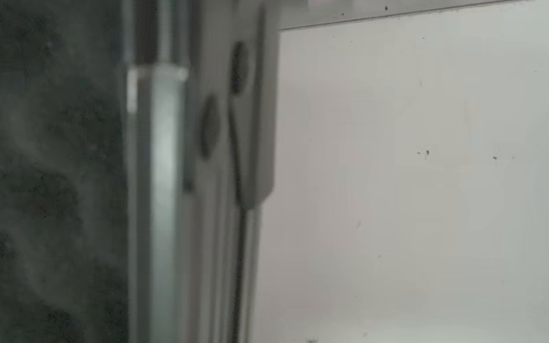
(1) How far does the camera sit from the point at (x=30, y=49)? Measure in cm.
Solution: 6.3 cm.
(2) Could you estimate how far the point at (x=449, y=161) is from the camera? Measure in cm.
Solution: 22.8 cm.
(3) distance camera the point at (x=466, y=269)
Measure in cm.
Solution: 21.2 cm.
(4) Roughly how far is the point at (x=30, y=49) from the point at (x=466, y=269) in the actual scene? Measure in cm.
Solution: 19.1 cm.
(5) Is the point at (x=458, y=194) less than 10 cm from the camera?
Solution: No.
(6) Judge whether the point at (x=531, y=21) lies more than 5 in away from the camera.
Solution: Yes.
